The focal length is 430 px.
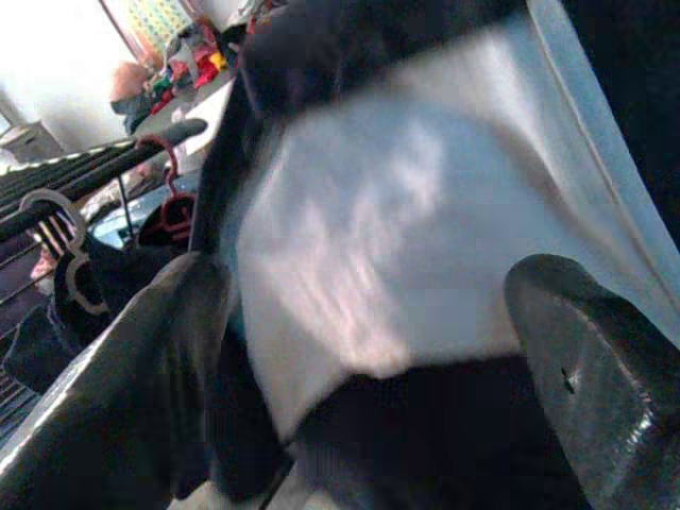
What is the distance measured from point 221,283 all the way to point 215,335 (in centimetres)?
1.1

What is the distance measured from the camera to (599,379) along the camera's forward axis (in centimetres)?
6.4

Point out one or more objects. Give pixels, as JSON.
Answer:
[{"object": "clothes rack", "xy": [96, 160]}, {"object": "white cloth", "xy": [404, 222]}]

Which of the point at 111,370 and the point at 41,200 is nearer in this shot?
the point at 111,370

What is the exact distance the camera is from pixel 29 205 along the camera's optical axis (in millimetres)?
436

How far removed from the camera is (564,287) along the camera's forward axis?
0.079 m

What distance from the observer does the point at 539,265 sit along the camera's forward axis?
0.092 meters

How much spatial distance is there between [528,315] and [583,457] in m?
0.028

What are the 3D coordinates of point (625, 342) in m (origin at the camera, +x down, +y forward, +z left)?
(0.013, 0.061, -0.041)

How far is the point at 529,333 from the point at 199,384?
65 mm

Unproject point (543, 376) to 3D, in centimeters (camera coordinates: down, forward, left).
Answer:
(2.4, 8.3, -3.9)

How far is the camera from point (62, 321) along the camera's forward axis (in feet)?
1.492

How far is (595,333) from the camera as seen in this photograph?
65 millimetres

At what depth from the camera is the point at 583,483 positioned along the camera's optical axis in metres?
0.071

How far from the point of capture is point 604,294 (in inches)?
2.87

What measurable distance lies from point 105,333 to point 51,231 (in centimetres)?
50.0

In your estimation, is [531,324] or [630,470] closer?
[630,470]

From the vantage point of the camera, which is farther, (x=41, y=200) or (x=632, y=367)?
(x=41, y=200)
